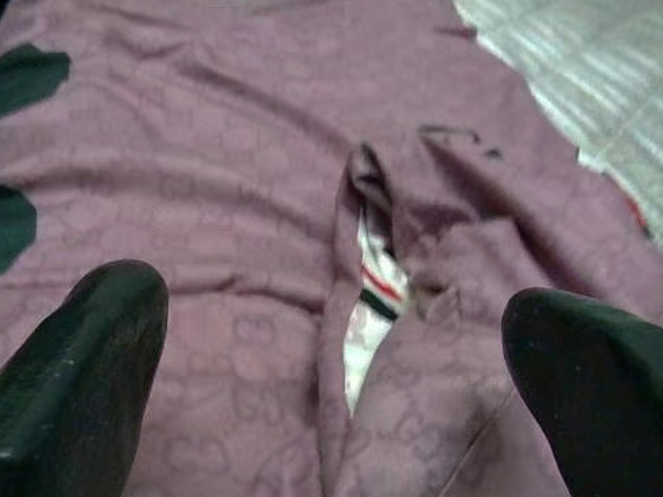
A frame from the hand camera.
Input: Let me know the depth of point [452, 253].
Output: 19.5 centimetres.
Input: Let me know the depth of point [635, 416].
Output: 6.8 centimetres.
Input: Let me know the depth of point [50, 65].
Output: 32.9 centimetres.
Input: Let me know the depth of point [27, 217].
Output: 22.4 centimetres.
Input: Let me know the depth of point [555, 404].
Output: 8.8 centimetres.
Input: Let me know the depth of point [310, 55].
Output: 43.2 centimetres.
